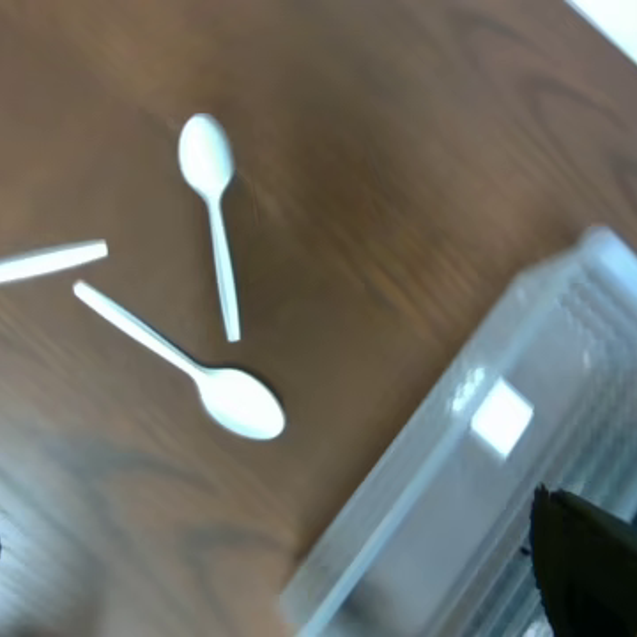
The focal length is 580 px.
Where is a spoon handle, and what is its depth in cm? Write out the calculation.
Location: (96, 299)
Endpoints: (75, 286), (201, 375)
Apparent size = sqrt((201 - 75)**2 + (375 - 286)**2) = 154 px
True size ~ 10.3 cm
Distance from the camera = focal length * true size / apparent size = 580 * 10.3 / 154 = 38.8 cm
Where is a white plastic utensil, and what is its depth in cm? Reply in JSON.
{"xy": [206, 153], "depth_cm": 41.6}
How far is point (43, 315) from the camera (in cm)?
37.8
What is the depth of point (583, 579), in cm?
7.9
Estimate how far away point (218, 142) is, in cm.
42.0
